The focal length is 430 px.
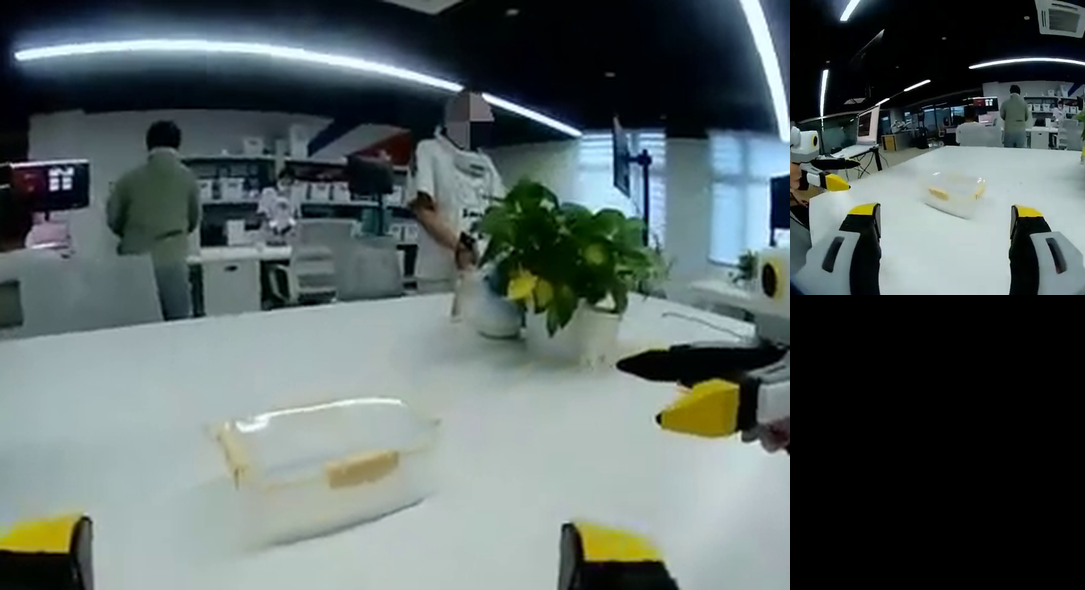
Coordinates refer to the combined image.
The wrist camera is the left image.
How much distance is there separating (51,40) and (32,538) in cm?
432.6

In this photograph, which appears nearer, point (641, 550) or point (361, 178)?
point (641, 550)

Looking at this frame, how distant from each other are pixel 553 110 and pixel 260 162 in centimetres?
401.9

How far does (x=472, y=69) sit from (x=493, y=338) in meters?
4.133

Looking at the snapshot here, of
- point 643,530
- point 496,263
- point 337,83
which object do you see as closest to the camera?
point 643,530

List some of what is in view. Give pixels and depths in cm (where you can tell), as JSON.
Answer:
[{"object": "white tabletop", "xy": [193, 372], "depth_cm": 63.8}, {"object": "clear plastic food container", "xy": [329, 465]}, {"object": "green plant", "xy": [561, 258], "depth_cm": 70.7}]

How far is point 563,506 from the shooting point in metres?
0.347

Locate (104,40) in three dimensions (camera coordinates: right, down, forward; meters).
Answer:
(-2.430, -2.358, 2.643)

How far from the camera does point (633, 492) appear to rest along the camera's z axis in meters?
0.359

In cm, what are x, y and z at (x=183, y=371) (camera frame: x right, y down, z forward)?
(-35.1, 12.5, 64.3)

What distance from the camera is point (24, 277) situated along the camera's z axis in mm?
945

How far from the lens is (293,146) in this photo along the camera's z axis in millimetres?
5721

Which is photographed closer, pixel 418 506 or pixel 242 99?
pixel 418 506

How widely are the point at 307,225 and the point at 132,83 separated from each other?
3.542 m

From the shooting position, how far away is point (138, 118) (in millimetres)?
4412

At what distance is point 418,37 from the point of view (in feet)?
11.519

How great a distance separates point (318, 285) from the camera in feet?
9.538

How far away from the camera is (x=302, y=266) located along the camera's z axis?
287.9 cm
